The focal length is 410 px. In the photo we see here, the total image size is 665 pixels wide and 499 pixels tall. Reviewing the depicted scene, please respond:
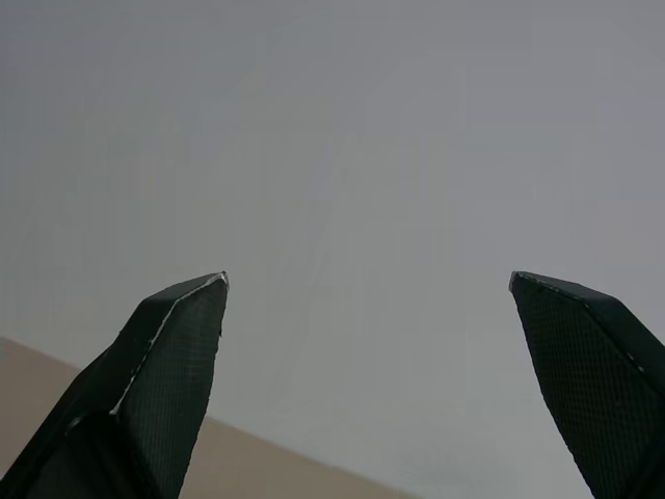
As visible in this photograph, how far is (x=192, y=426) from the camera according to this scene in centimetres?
7.8

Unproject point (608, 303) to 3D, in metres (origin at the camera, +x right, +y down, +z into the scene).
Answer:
(0.050, 0.009, 0.074)

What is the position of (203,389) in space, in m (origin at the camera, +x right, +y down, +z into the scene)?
(-0.027, 0.029, 0.085)

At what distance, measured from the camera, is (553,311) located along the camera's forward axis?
84mm

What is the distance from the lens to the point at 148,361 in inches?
2.46

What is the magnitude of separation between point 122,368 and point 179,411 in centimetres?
1.7

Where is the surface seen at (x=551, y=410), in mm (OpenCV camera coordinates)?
(47, 34, 88)

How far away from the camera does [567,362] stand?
79 millimetres

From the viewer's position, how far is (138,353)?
0.06 meters

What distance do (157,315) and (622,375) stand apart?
7.6 cm

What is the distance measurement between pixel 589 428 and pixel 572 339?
0.02 meters

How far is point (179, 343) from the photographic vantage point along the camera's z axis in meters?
0.07

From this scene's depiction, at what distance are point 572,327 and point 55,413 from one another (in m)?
0.09

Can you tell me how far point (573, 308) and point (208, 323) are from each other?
0.07 metres

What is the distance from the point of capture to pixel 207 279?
0.09 meters

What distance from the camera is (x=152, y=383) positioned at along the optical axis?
0.209ft

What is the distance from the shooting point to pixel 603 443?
0.227 ft
